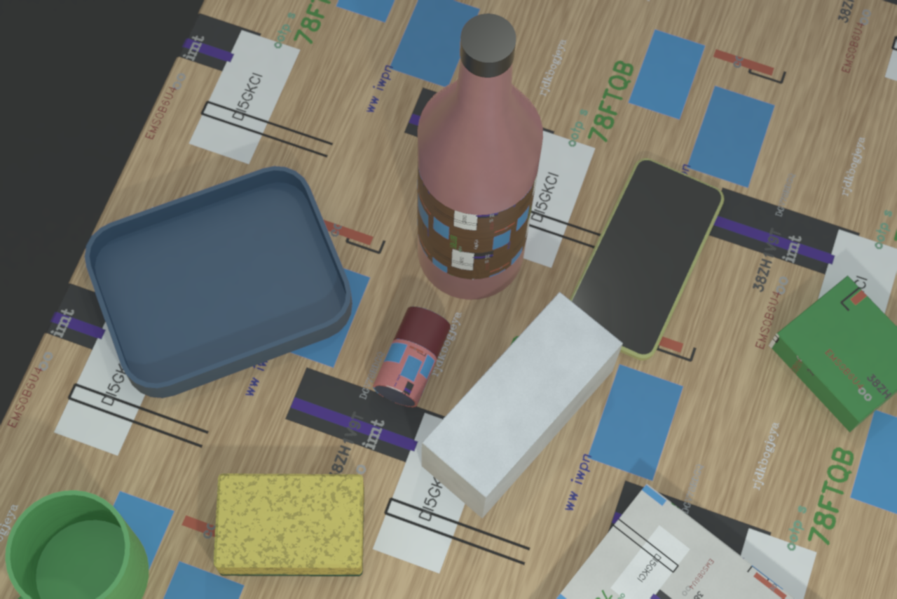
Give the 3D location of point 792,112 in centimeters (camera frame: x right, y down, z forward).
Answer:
(25.4, -13.8, 118.6)

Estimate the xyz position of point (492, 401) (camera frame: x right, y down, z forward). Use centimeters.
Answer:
(2.9, 6.6, 104.0)

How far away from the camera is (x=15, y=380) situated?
6.034ft

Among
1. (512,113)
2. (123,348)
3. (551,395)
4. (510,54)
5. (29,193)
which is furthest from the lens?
(29,193)

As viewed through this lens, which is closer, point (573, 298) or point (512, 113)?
point (512, 113)

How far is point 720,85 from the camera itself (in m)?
1.19

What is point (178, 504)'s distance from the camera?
107.5cm

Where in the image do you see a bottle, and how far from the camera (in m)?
(477, 168), 0.943 m

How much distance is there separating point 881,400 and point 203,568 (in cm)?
46.7

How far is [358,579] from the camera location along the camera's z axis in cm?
105.9

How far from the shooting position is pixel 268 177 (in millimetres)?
1145

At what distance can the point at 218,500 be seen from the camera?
104.3cm

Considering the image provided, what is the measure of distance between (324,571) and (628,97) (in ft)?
1.36

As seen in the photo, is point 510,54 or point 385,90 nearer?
point 510,54

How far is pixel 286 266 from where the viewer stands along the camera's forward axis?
1.13 metres

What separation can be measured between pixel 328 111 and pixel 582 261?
0.22 m

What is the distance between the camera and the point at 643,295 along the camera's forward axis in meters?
1.12

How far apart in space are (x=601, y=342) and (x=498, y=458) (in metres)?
0.10

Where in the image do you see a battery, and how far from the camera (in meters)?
[412,356], 1.080 meters
